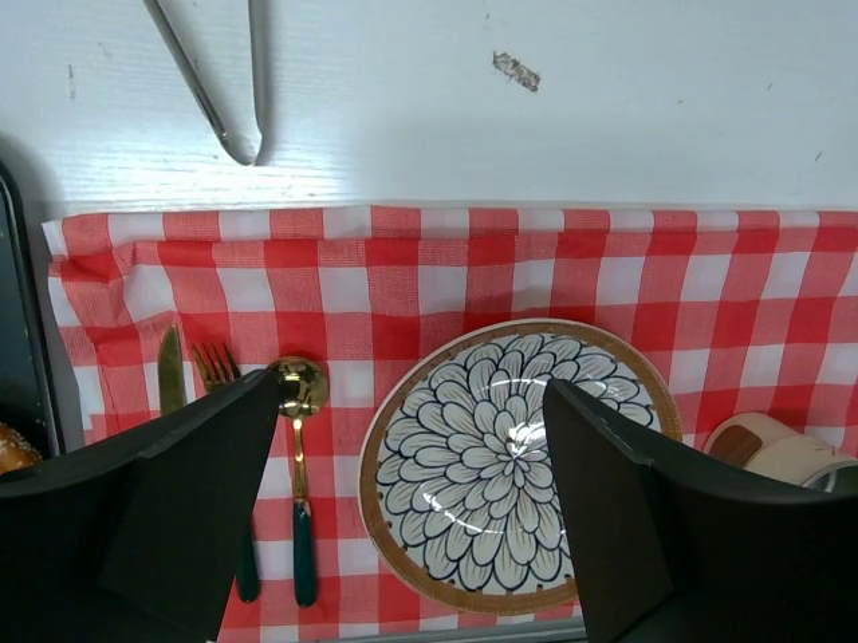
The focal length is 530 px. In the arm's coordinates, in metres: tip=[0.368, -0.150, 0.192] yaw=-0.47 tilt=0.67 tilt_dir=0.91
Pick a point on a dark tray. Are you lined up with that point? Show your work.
Dark tray: pixel (28, 409)
Spot straight below the gripper: (380, 295)
Error right in the picture ≈ -0.211 m
Error up in the picture ≈ -0.069 m
Picture right, in the arm's axes = (cos(yaw), sin(yaw)) = (cos(-0.47), sin(-0.47)) = (0.892, -0.453)
Picture up, in the arm's axes = (-sin(yaw), cos(yaw)) = (0.453, 0.892)
Move = error right × picture right + error up × picture up = -0.211 × (0.892, -0.453) + (-0.069) × (0.453, 0.892) = (-0.219, 0.034) m
Target = tip + move = (0.368, -0.150) + (-0.219, 0.034) = (0.149, -0.116) m
Distance to move = √((-0.219)² + 0.034²) = 0.222 m
Lined up (within 0.02 m)? 0.222 ≥ 0.02, so no
